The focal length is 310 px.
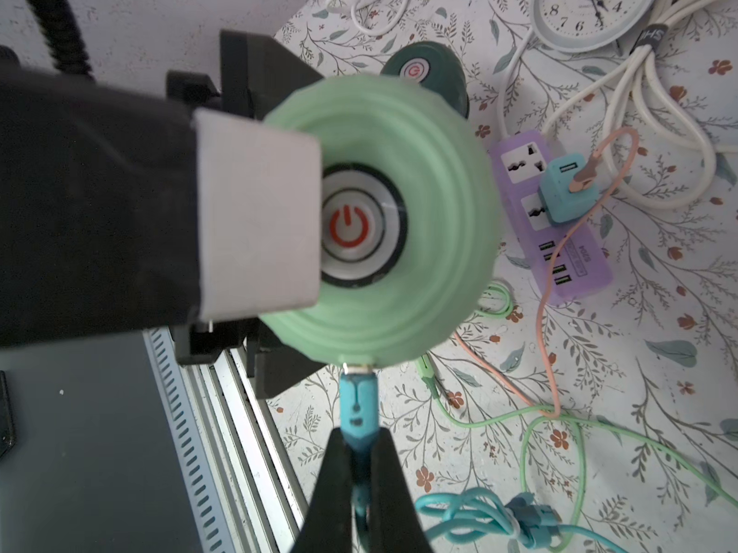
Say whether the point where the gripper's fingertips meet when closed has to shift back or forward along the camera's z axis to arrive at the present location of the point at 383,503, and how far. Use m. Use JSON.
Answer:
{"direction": "back", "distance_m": 0.029}

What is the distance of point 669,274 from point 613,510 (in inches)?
7.41

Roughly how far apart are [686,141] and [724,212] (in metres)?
0.068

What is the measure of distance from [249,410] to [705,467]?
1.372 feet

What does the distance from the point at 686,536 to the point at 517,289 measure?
20.2 centimetres

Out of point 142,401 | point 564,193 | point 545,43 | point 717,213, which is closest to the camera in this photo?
point 564,193

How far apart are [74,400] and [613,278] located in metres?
0.721

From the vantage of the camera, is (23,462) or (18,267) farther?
(23,462)

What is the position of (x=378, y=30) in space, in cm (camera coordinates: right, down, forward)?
(1.4, -33.4, 44.5)

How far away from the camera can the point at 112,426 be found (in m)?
0.429

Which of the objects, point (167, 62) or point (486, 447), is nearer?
point (486, 447)

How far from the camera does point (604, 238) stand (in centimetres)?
29.8

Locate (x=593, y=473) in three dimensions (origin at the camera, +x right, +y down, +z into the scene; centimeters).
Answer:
(18.4, 15.1, 26.2)

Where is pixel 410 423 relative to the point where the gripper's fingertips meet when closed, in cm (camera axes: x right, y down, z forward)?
(4.3, 8.8, 21.7)

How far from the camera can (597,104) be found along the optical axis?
0.327m

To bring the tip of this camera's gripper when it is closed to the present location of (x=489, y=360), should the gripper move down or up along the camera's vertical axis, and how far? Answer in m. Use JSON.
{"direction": "down", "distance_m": 0.027}

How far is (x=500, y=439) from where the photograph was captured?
0.287 m

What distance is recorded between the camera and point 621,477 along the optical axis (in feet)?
0.840

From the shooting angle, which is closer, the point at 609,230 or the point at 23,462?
the point at 609,230

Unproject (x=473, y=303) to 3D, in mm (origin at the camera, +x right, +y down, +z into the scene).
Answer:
(26, 6, 78)

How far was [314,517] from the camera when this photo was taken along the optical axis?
6.3 cm

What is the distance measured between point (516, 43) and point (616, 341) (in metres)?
0.333

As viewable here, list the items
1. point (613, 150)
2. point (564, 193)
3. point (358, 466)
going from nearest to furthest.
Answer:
1. point (358, 466)
2. point (564, 193)
3. point (613, 150)

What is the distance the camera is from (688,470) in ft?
0.803

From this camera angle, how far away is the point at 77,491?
420mm

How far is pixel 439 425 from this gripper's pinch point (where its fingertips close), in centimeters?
23.6

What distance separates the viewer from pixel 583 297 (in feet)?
0.958
